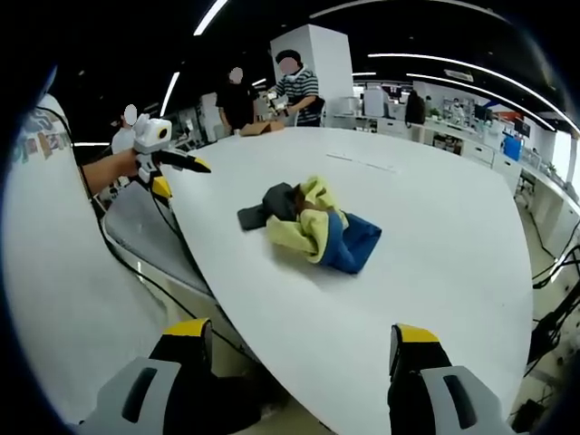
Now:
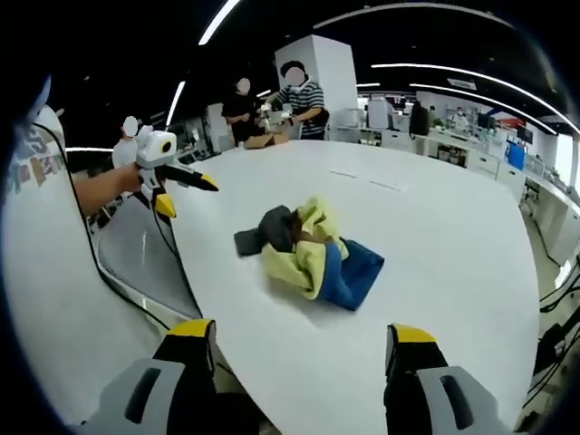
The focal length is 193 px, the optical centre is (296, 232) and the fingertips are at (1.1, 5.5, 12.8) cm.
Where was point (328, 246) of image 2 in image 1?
[330, 214]
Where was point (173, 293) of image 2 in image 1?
[178, 266]
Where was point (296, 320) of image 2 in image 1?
[300, 283]
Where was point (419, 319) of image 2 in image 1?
[414, 291]
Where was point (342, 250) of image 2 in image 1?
[343, 220]
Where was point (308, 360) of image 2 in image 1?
[314, 321]
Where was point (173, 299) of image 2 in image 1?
[179, 271]
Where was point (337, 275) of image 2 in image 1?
[339, 241]
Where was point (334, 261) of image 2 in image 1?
[336, 229]
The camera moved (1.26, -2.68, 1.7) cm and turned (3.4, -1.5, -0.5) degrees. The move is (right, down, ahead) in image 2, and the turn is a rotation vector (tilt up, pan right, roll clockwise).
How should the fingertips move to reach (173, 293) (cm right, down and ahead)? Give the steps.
In image 1: (178, 266)
Lens distortion: too large to triangulate
Depth by eye ~ 25.7 cm
Right of the camera ~ -20.0 cm
Down from the camera ~ 9.8 cm
Offset = (right, down, depth) - fingertips = (-20.0, 9.8, 25.7) - (1.1, 5.5, 12.8) = (-21.1, 4.3, 12.9) cm
If I closed now, would that point be between the fingertips? no
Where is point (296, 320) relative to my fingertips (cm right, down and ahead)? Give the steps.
In image 1: (300, 283)
Lens distortion: too large to triangulate
Depth by eye ~ 22.4 cm
Right of the camera ~ 0.1 cm
Down from the camera ~ 11.0 cm
Offset = (right, down, depth) - fingertips = (0.1, 11.0, 22.4) - (1.1, 5.5, 12.8) = (-1.0, 5.5, 9.6) cm
If I closed now, would that point be between the fingertips? no
